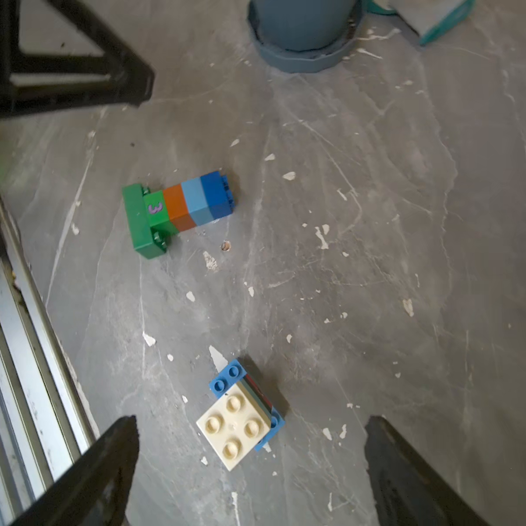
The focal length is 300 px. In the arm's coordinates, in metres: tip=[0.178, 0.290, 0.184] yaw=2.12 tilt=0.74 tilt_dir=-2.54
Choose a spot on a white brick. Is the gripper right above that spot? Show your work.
White brick: at (234, 426)
Going straight down, the gripper lands at: (253, 397)
Error right in the picture ≈ -0.011 m
Error up in the picture ≈ -0.014 m
Picture right, in the arm's axes = (cos(yaw), sin(yaw)) = (cos(2.12), sin(2.12)) = (-0.522, 0.853)
Picture up, in the arm's axes = (-sin(yaw), cos(yaw)) = (-0.853, -0.522)
Move = error right × picture right + error up × picture up = -0.011 × (-0.522, 0.853) + (-0.014) × (-0.853, -0.522) = (0.018, -0.002) m
New position = tip + move = (0.178, 0.290) + (0.018, -0.002) = (0.196, 0.288) m
Distance to move = √(0.018² + (-0.002)²) = 0.018 m
Lined up (within 0.02 m)? 0.018 < 0.02, so yes
